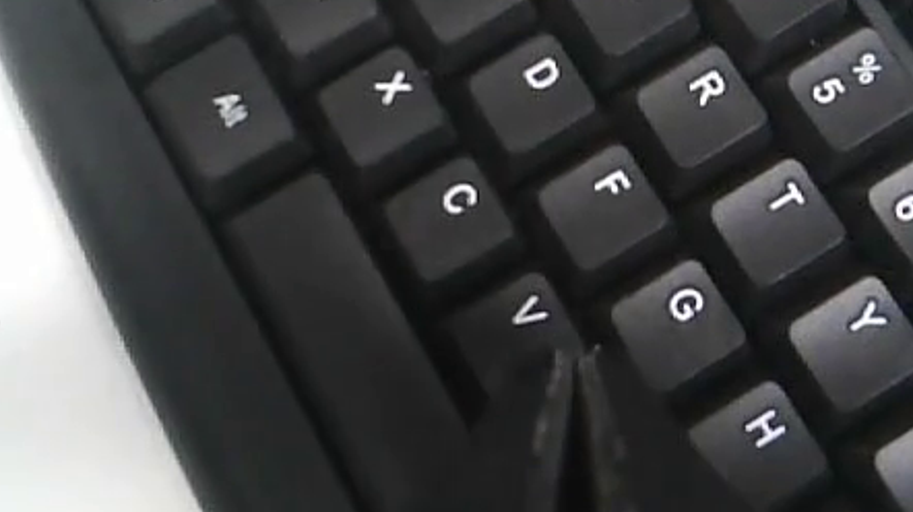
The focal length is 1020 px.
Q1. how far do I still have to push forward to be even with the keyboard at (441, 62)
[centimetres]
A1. 4.1

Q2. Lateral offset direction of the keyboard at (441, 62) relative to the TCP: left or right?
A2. left

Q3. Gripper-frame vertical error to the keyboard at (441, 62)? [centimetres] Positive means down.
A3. -4.0

